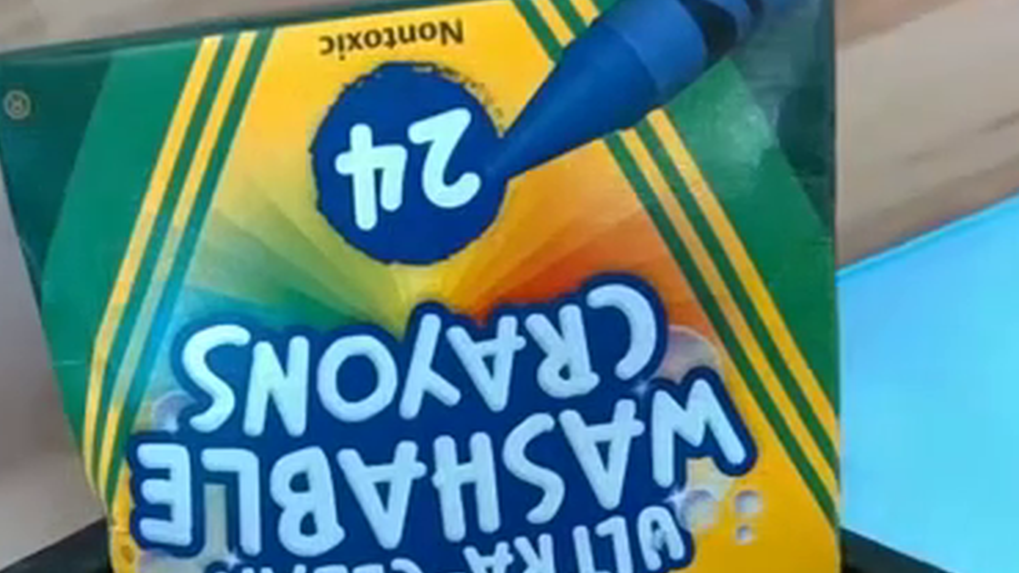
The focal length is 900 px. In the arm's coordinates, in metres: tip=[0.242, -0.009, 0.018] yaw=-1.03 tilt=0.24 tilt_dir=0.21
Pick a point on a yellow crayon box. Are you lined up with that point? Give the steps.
Yellow crayon box: at (464, 409)
Going straight down, the gripper lands at: (482, 545)
Offset right in the image: about -0.006 m
Offset up in the image: about 0.021 m
Image right, in the arm's axes = (cos(yaw), sin(yaw)) = (cos(-1.03), sin(-1.03)) = (0.515, -0.857)
Image up, in the arm's axes = (-sin(yaw), cos(yaw)) = (0.857, 0.515)
Move = offset right * image right + offset up * image up = -0.006 * (0.515, -0.857) + 0.021 * (0.857, 0.515) = (0.015, 0.016) m
Goal = tip + move = (0.242, -0.009) + (0.015, 0.016) = (0.257, 0.007) m
Length of the move = sqrt(0.015^2 + 0.016^2) = 0.022 m
Lined up (within 0.02 m)? 0.022 >= 0.02, so no
